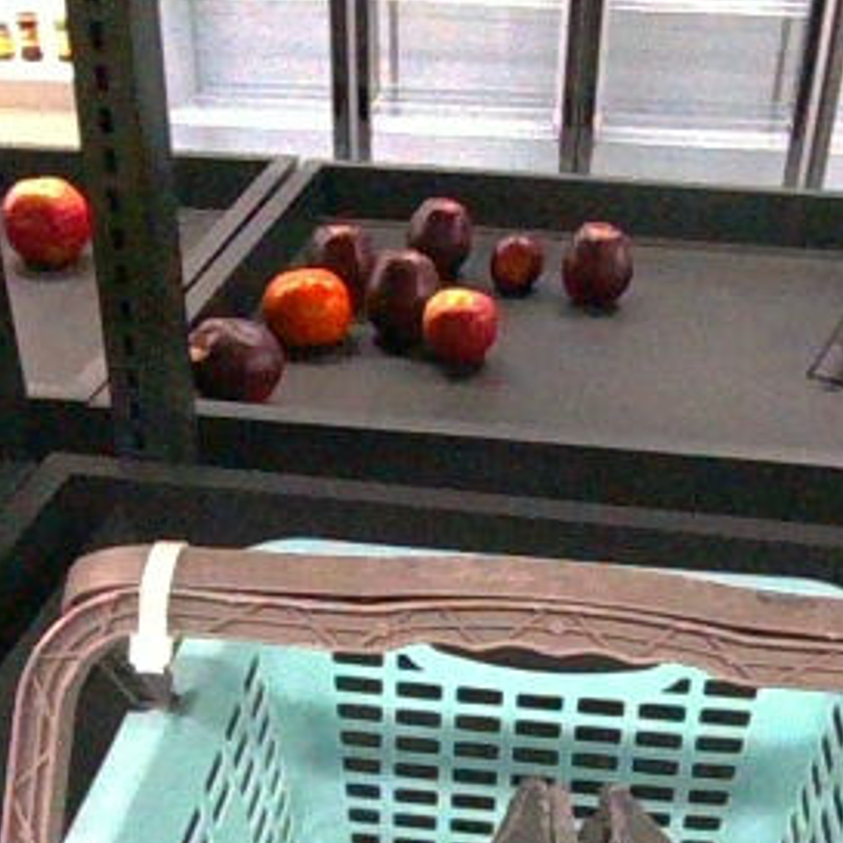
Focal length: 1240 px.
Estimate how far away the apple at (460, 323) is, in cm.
119.2
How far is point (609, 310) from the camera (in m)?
1.361
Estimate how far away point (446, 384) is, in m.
1.184
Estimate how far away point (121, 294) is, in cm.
81.3
